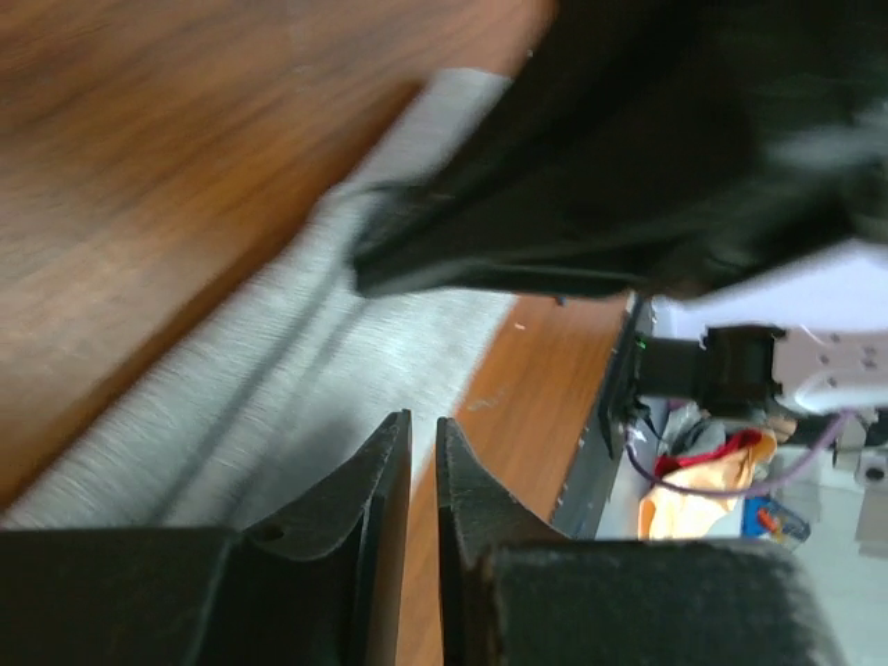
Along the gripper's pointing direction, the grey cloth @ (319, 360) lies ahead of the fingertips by one centimetre.
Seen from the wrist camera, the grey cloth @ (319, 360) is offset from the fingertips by three centimetres left.
